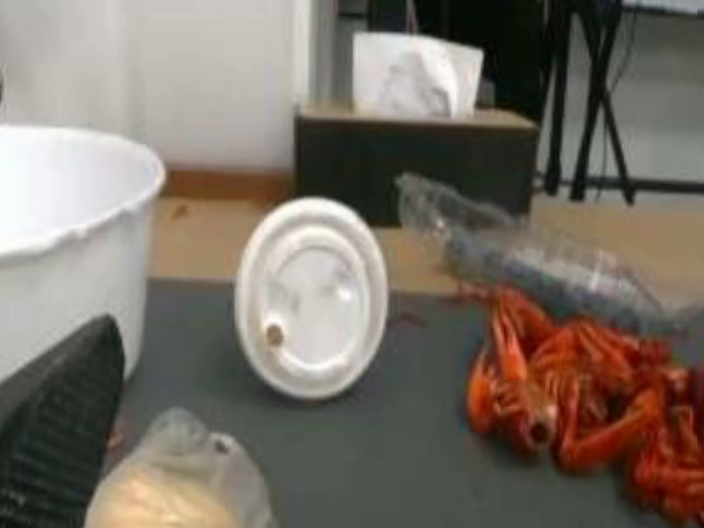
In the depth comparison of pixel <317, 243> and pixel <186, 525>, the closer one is pixel <186, 525>.
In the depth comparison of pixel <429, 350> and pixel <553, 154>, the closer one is pixel <429, 350>.
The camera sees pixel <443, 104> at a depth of 787 mm.
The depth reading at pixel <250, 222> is 759 mm.
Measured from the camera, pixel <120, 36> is 827 mm away.
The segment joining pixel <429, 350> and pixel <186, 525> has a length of 278 mm.
